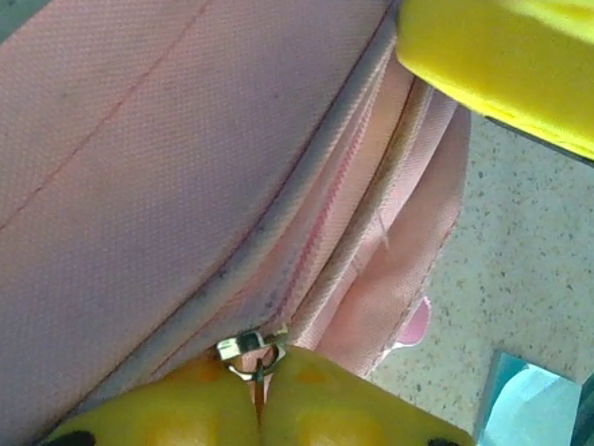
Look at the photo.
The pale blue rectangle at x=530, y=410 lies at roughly 12.3 in from the camera.
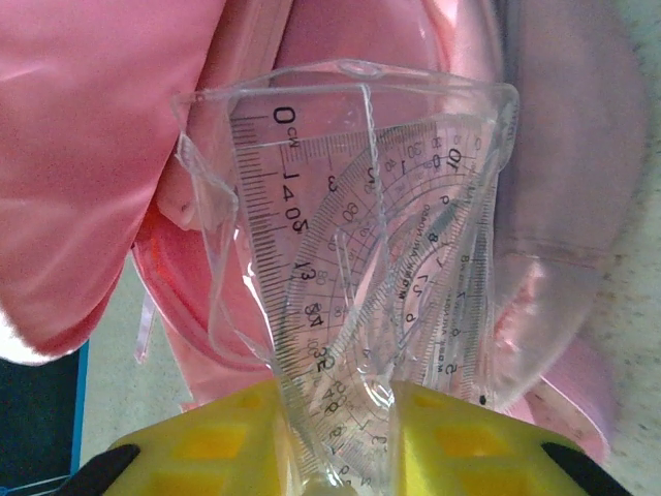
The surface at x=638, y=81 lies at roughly 7.1 in from the camera.
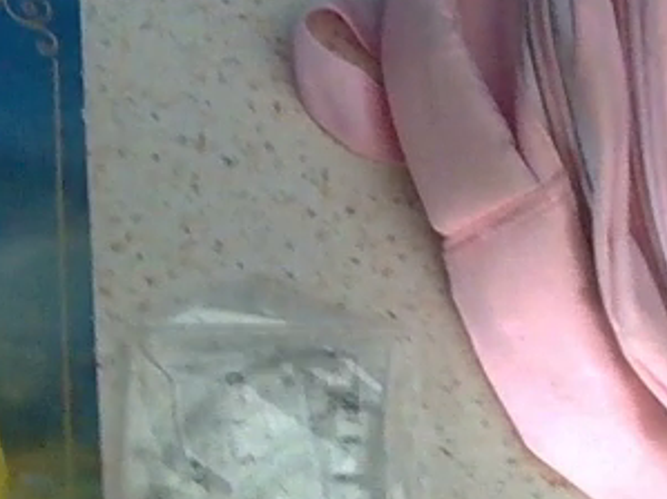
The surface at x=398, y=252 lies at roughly 10.9 in from the camera.
